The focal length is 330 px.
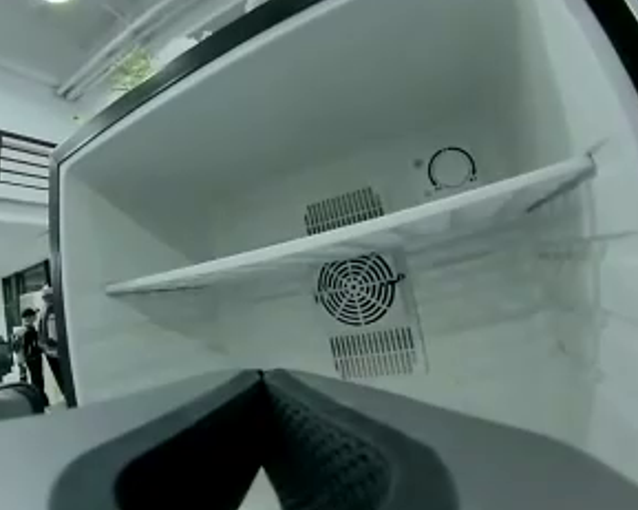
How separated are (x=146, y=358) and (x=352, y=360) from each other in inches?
8.38

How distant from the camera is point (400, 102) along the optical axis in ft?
0.815

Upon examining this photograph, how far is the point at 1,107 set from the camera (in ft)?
9.486

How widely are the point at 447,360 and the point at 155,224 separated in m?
0.334

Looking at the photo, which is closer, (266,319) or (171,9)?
(266,319)

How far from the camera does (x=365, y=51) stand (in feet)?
0.592

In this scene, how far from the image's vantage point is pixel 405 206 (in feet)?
1.122

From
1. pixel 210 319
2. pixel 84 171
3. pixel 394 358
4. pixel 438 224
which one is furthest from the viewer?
pixel 210 319

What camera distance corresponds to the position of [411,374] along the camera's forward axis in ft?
1.118

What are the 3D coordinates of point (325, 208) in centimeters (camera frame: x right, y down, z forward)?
(0.8, -5.2, 37.1)

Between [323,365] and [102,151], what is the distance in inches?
12.32

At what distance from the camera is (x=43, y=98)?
349.4cm

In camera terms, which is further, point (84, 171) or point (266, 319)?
point (266, 319)

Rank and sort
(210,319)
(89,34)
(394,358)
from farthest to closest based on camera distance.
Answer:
(89,34) → (210,319) → (394,358)

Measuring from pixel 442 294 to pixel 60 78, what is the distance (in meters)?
5.893

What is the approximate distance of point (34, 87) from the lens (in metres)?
3.354

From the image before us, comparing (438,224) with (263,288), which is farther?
(263,288)

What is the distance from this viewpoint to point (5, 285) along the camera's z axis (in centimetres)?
424.8

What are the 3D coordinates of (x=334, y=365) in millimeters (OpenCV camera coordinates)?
(19, 123, 370)

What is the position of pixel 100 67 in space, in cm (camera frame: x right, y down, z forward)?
(-313.6, -268.3, 366.8)

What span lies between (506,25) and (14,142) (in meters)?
5.279

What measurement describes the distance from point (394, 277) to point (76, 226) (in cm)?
30.8

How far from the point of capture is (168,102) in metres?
0.188
